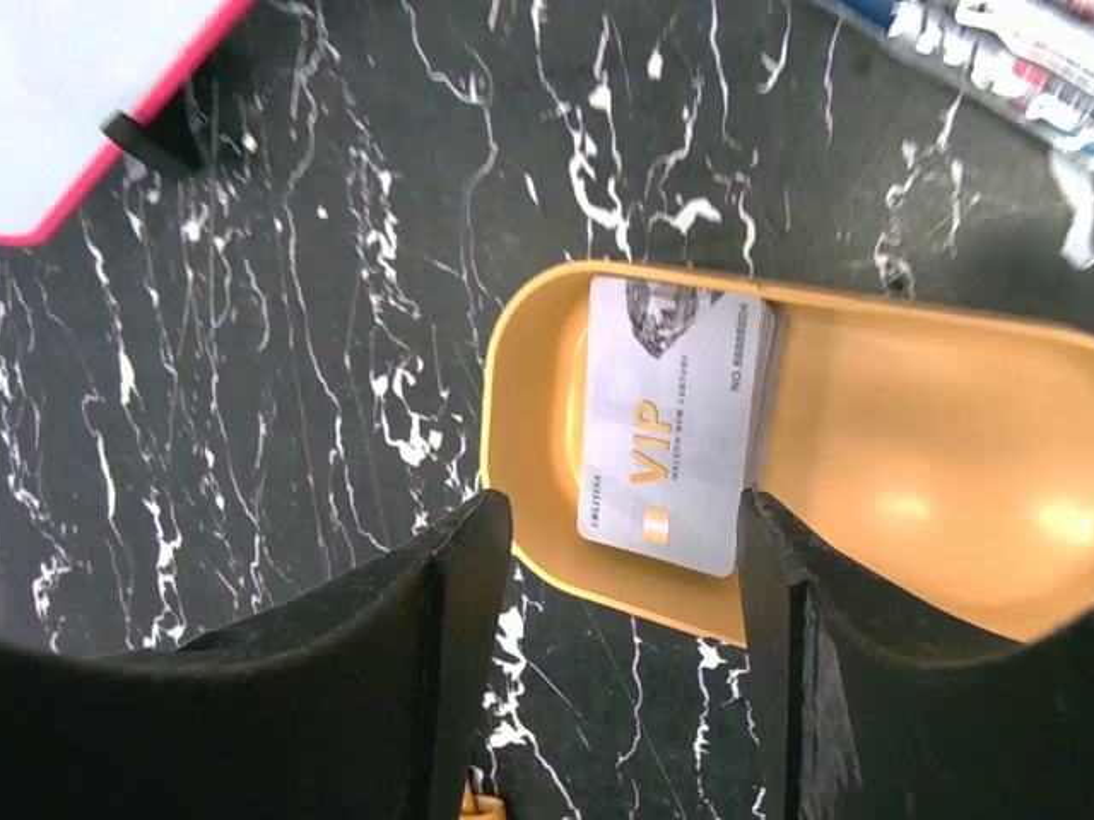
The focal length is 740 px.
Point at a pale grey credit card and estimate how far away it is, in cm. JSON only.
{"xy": [674, 337], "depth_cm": 21.8}
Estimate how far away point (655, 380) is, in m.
0.22
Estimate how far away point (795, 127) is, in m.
0.22
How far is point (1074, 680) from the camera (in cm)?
3.8
